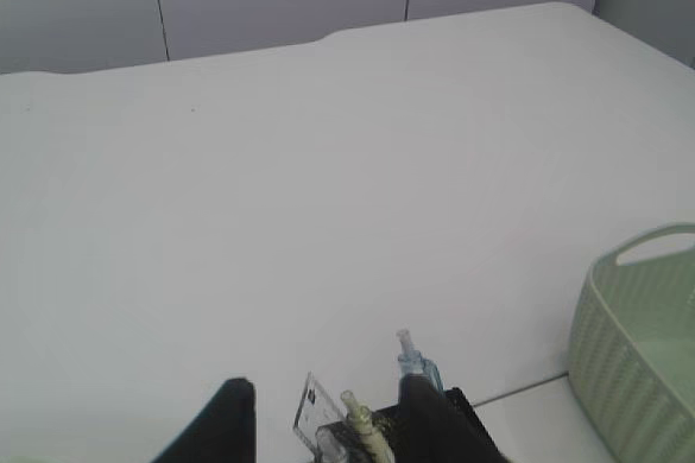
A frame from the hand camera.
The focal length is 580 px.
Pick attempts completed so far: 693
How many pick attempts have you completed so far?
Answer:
693 pick attempts
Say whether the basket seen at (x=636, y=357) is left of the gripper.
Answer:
no
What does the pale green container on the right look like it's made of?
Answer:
Plastic with a woven texture
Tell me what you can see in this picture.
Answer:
Two dark gripper fingers are near a black holder with small clear, yellowish and bluish bottle-like items on a white surface, with a pale green woven-look basket on the right.
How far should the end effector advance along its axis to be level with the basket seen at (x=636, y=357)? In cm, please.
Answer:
About 17.2 cm.
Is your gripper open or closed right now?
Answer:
My gripper is open, with a gap between its two fingers.
